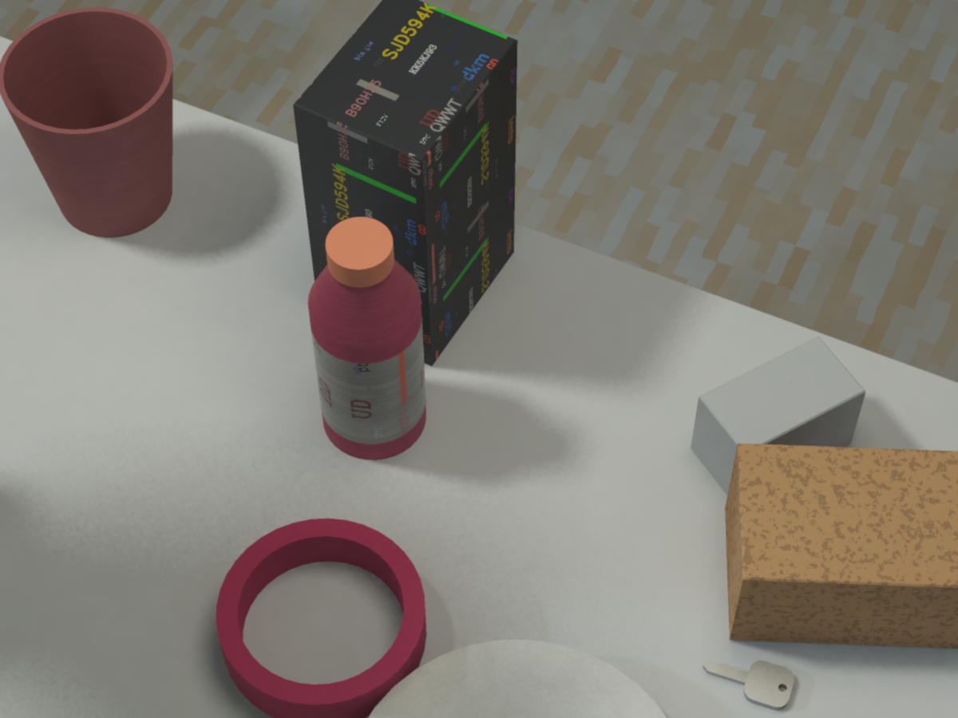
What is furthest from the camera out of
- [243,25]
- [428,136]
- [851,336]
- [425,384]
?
[243,25]

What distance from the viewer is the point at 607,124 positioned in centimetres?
235.1

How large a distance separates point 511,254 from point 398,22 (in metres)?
0.168

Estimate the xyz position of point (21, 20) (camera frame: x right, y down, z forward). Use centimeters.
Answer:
(-58.8, -43.6, 246.0)

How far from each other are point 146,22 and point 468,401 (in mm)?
257

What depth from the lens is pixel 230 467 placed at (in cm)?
94.5

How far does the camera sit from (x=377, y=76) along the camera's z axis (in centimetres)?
87.8

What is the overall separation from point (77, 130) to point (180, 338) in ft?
0.396

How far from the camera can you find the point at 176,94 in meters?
2.383

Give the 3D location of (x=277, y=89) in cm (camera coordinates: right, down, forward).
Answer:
(-25.2, -33.7, 238.7)

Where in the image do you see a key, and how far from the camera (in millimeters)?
(758, 682), 872 millimeters

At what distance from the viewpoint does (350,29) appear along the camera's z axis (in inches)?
96.38

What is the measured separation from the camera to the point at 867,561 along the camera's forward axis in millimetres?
845

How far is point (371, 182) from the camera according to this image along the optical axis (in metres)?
0.883

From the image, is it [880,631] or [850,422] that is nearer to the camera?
[880,631]

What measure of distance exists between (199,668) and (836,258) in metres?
1.476

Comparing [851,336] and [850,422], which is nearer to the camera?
[850,422]

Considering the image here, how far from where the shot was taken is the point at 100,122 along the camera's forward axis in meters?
1.045
